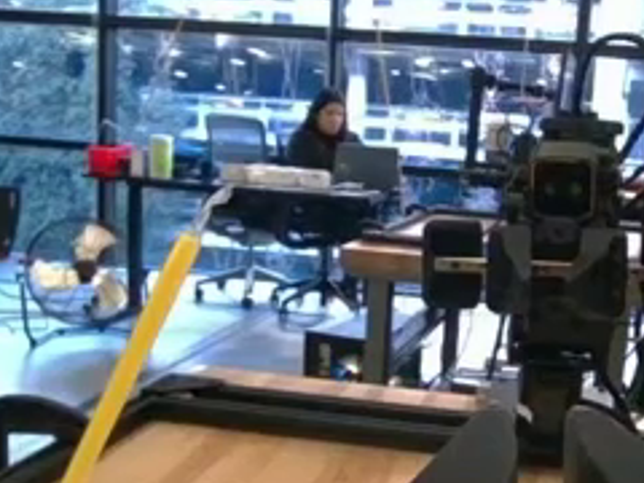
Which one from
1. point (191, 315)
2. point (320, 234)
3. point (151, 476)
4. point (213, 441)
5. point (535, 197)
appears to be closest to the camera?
point (535, 197)

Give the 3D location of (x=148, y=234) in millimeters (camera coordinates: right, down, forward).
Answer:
(-799, -24, 4331)

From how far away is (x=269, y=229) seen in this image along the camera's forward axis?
387.5 cm

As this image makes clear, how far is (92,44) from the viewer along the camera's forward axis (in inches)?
196.68

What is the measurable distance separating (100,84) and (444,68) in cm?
185.7

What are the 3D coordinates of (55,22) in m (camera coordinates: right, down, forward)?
(-1.399, -1.163, 5.042)

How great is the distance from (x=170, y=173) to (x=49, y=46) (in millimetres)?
1442

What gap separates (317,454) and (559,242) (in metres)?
0.298

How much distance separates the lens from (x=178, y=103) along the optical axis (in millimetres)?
4919

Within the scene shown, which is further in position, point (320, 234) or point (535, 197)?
point (320, 234)

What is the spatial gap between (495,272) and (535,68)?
409.6 cm

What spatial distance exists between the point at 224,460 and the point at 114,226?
3706 millimetres

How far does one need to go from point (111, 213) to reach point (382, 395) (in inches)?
141.27

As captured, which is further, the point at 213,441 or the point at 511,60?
the point at 511,60

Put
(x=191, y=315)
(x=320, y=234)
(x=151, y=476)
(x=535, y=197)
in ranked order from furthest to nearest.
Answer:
(x=191, y=315), (x=320, y=234), (x=151, y=476), (x=535, y=197)

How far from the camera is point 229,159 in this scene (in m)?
4.514

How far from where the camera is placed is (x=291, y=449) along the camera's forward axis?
2.511ft

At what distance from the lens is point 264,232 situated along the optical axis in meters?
3.988

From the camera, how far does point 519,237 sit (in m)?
0.576

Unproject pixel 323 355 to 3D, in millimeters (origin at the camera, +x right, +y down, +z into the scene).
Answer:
(12, 367, 2807)

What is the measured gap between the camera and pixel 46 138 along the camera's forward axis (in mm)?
5062

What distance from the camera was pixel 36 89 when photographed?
5073 mm

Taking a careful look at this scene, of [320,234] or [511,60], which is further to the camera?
[511,60]
